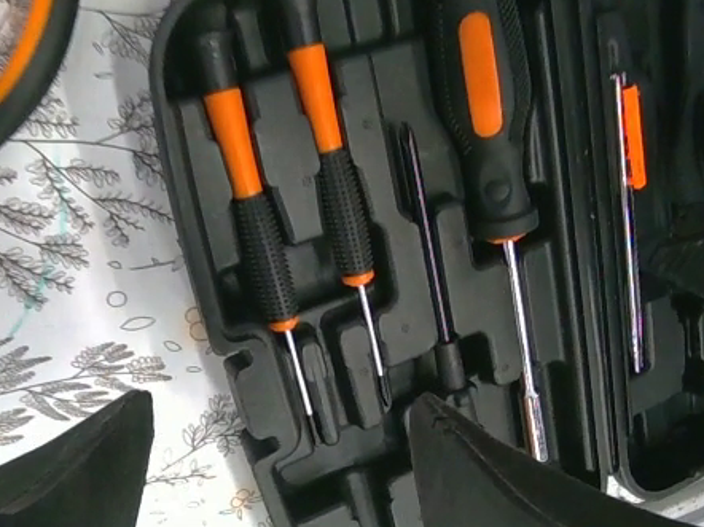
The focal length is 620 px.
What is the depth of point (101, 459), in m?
0.109
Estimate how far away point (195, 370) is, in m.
0.228
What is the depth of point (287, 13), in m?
0.181
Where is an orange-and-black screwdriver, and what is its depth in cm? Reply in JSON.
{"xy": [263, 255], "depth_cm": 19.8}
